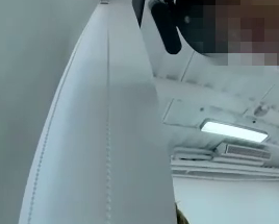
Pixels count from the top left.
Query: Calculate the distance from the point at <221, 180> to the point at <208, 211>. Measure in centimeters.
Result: ~72.7 centimeters
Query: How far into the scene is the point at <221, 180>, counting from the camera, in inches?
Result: That's 111.6 inches.
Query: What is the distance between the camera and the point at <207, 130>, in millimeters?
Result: It's about 1974 millimeters away.
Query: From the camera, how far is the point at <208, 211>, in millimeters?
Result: The depth is 2355 millimeters.
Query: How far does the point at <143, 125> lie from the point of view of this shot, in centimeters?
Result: Somewhere near 28.0 centimeters.
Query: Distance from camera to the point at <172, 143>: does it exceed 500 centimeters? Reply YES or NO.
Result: NO
